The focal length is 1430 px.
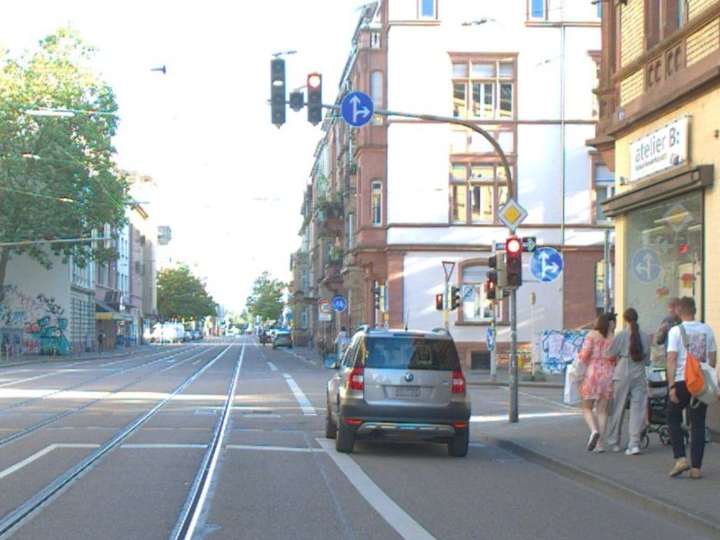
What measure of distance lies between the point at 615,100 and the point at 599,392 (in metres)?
7.76

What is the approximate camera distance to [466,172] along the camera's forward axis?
2318 inches

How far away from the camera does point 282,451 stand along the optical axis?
61.7 ft

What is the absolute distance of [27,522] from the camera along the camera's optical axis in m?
10.8

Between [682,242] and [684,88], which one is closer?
[684,88]

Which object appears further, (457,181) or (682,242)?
(457,181)

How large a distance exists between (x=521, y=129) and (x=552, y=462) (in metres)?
42.2

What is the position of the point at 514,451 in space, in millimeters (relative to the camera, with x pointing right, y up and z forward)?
(2184, -2453, 20182)

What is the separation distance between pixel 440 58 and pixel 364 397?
4144 cm

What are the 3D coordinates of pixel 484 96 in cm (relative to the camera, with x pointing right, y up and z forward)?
(513, 676, 5930)

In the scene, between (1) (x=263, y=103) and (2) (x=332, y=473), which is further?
(1) (x=263, y=103)

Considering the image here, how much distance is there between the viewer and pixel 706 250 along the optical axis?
1937 centimetres

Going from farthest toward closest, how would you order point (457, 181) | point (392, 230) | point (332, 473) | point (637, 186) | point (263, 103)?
1. point (457, 181)
2. point (392, 230)
3. point (263, 103)
4. point (637, 186)
5. point (332, 473)

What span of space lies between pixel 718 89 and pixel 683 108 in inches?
56.6

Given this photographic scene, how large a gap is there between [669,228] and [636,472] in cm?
1048

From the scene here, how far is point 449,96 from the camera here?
58.9 metres

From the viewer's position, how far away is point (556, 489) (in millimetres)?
15477

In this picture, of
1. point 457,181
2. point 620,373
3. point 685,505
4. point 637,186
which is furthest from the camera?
point 457,181

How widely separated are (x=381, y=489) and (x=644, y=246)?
10.4 meters

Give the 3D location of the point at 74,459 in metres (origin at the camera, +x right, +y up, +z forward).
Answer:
(-3.36, -2.12, 16.66)

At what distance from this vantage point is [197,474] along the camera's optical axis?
15323 mm

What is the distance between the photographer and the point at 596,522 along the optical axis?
12.4 meters

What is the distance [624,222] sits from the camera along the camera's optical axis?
23555 millimetres
